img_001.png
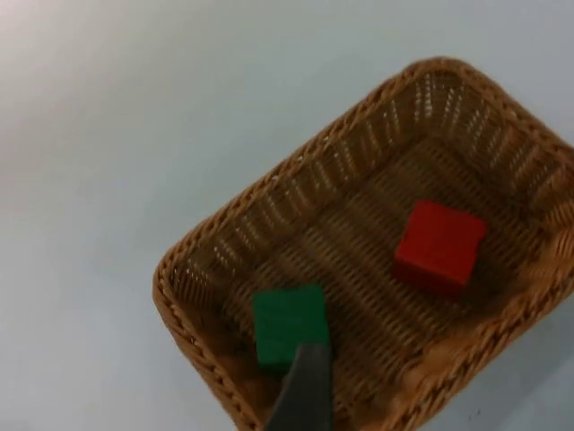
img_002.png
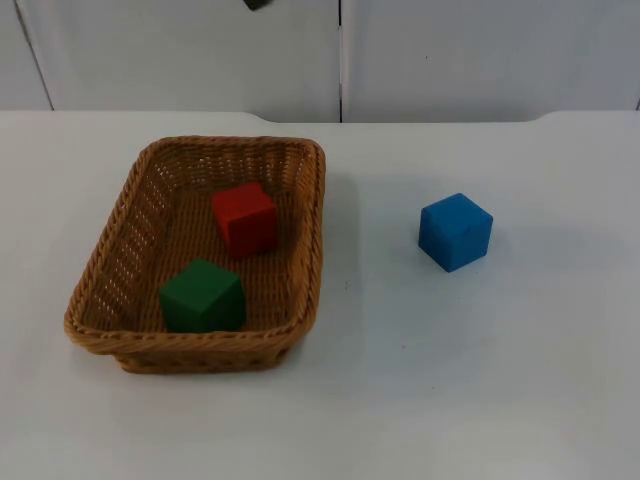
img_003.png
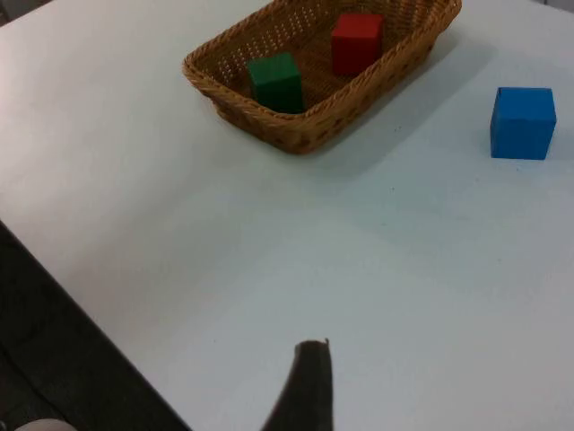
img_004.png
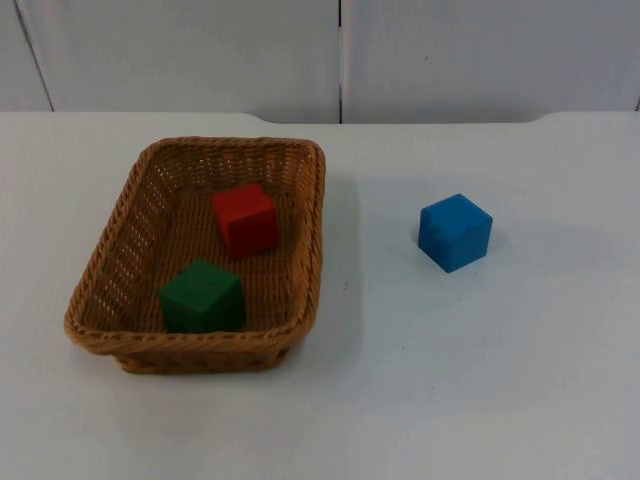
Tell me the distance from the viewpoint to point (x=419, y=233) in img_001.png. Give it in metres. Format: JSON {"estimate_m": 0.375}
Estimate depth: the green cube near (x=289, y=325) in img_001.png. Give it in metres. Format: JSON {"estimate_m": 0.360}
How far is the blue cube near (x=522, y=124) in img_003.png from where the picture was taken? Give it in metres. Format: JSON {"estimate_m": 0.510}
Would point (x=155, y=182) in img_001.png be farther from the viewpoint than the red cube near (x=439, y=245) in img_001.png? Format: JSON {"estimate": true}
